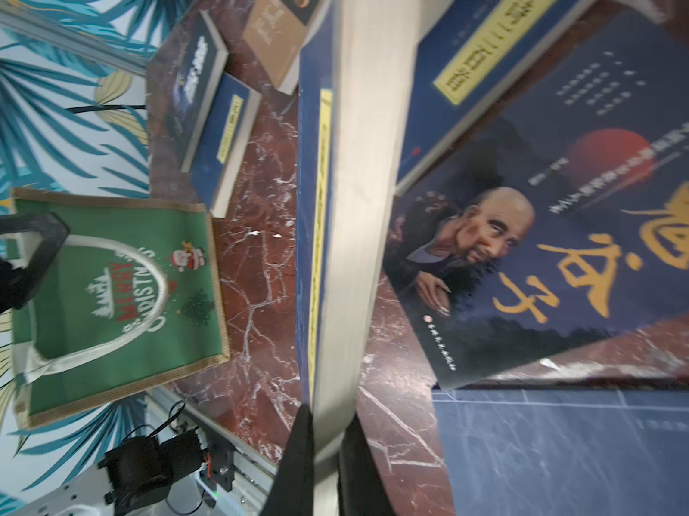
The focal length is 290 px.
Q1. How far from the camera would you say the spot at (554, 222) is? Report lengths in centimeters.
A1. Depth: 19.4 cm.

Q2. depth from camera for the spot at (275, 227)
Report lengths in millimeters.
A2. 384 mm or so.

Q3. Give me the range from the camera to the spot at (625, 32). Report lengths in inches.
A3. The depth is 6.7 in.

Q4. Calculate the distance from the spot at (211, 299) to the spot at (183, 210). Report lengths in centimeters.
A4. That's roughly 14.7 cm.

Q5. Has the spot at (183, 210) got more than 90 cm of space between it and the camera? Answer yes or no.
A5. No.

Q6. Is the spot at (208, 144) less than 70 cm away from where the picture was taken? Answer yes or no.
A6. Yes.

